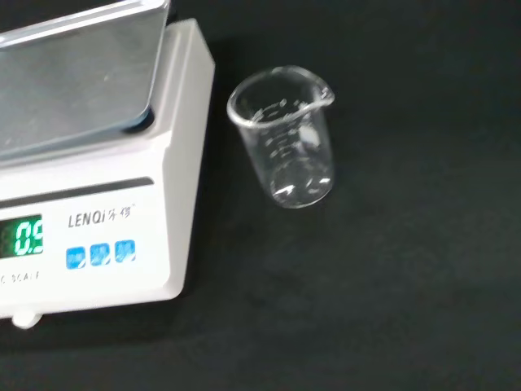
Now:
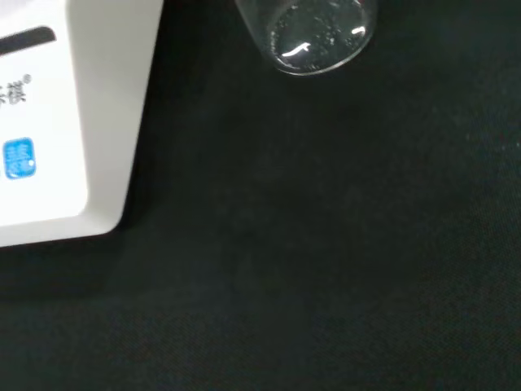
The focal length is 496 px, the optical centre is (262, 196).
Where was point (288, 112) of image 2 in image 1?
[282, 228]
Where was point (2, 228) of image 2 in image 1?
[111, 293]
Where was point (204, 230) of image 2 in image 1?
[232, 298]
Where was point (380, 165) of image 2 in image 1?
[336, 262]
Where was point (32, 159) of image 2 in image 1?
[134, 252]
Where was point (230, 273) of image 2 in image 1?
[249, 323]
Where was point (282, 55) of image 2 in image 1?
[280, 196]
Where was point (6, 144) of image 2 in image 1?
[117, 243]
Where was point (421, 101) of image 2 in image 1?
[359, 227]
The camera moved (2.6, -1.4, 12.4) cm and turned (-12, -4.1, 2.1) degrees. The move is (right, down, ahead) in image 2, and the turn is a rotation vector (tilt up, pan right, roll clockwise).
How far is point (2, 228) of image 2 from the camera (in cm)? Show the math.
Same point in image 1: (111, 293)
Lens distortion: small
Without the rotation = (111, 293) rotated by (12, 4.1, -2.1) degrees = (153, 192)
Shift in x = 153 - 2 = 151 px
Pixels from centre = 153 - 262 = -109 px
Depth = (focal length * move right - pixels from centre * move ahead) / shift = (496 * 2.6 - (-109) * 12.4) / 151 = (1289.6 - (-1351.6)) / 151 = 2641.2 / 151 = 17.5 cm
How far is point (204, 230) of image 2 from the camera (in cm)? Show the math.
Same point in image 1: (232, 298)
Lens distortion: small
Without the rotation = (232, 298) rotated by (12, 4.1, -2.1) degrees = (270, 193)
Shift in x = 270 - 204 = 66 px
Pixels from centre = 270 - 262 = 8 px
Depth = (focal length * move right - pixels from centre * move ahead) / shift = (496 * 2.6 - 8 * 12.4) / 66 = (1289.6 - 99.2) / 66 = 1190.4 / 66 = 18.0 cm
